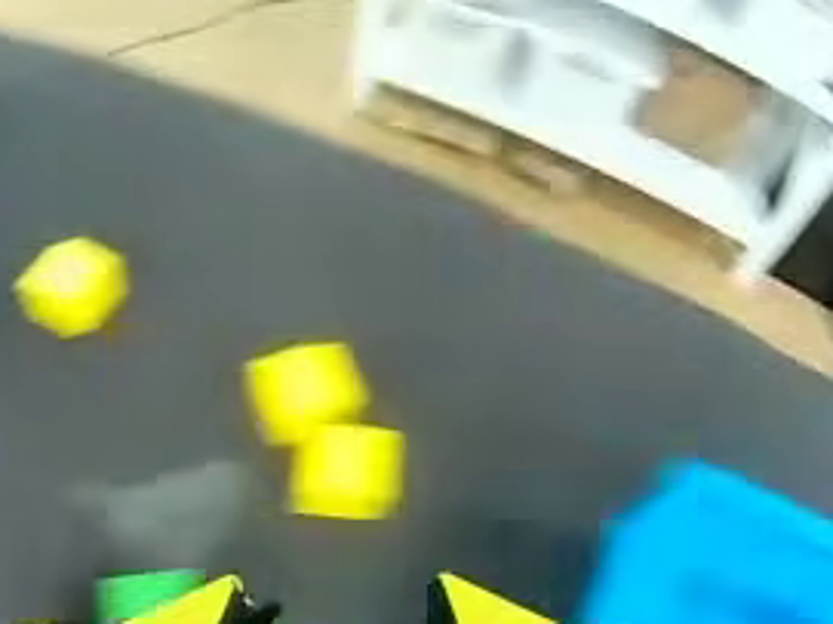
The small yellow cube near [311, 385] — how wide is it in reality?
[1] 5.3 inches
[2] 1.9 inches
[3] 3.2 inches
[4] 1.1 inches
2
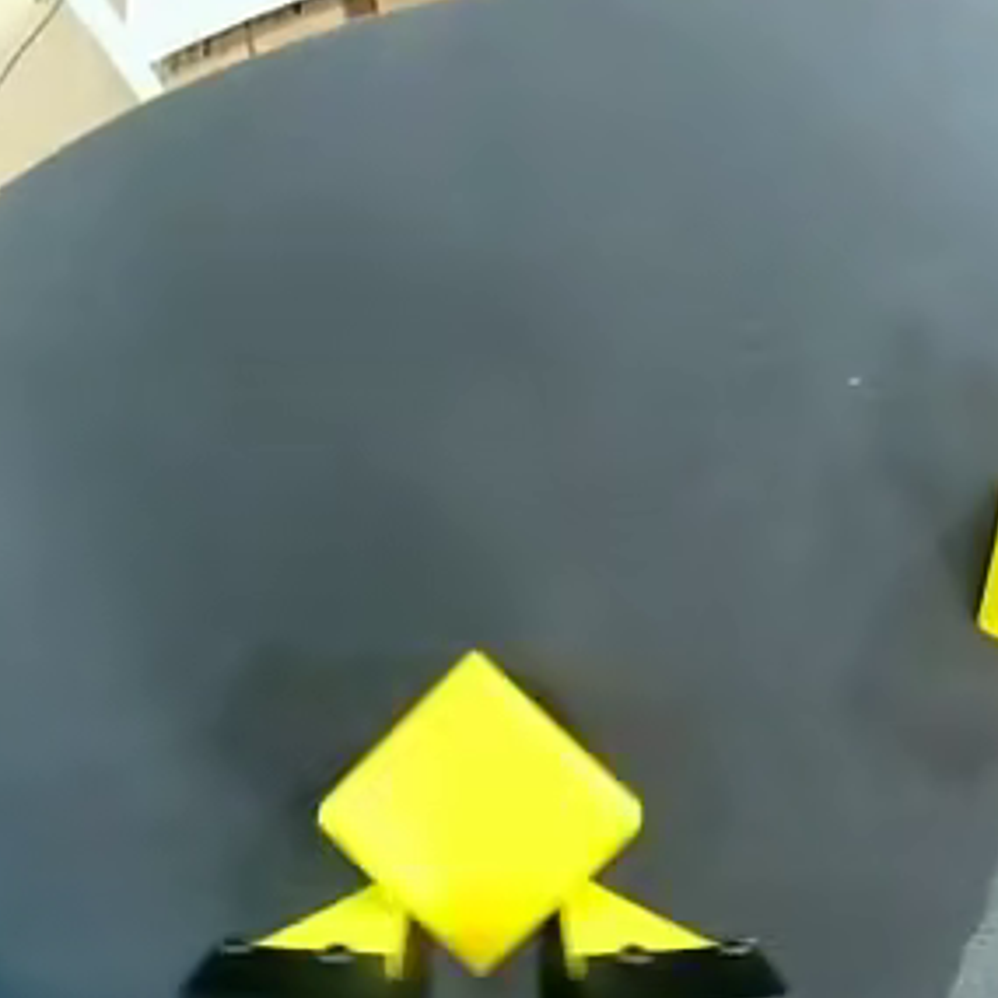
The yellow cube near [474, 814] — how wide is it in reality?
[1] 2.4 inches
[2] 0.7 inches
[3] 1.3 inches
3
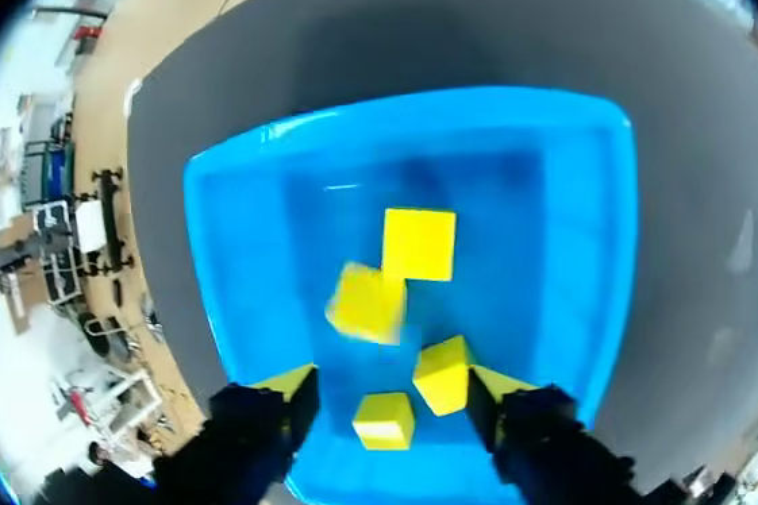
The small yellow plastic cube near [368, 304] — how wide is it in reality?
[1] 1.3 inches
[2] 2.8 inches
1
